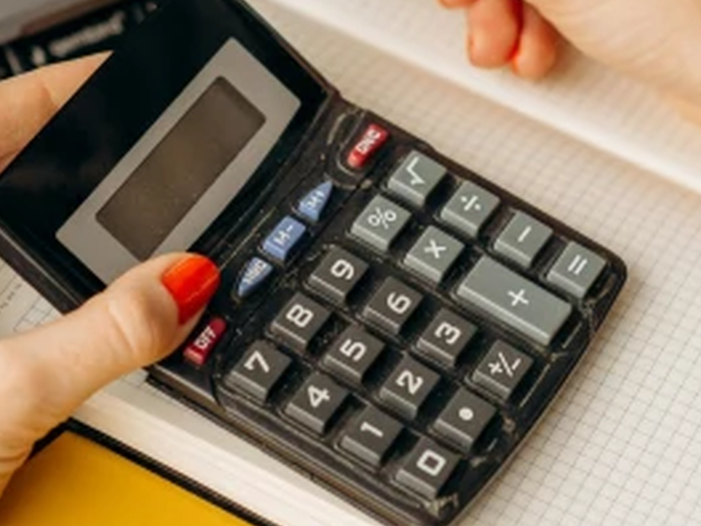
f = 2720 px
Q1. What depth would a depth sensor at the camera report for point (309, 136), in inches?
A1. 24.3 inches

Q2. Give me the depth of the grid paper page at (689, 407). In inches, please.
A2. 23.3 inches

Q3. What distance is the calculator at (309, 261) from the camera at, in inches?
A3. 23.6 inches

Q4. Q: distance between the grid paper page at (689, 407) and the calculator at (309, 261), in inches?
A4. 3.5 inches

Q5. From where this photo was taken, how far away is point (269, 290), in inches?
A5. 23.4 inches

Q6. What's the z-distance of point (529, 317) from the camera, in inches?
A6. 23.3 inches

Q7. Estimate depth: point (622, 83). In inches, please.
A7. 25.4 inches

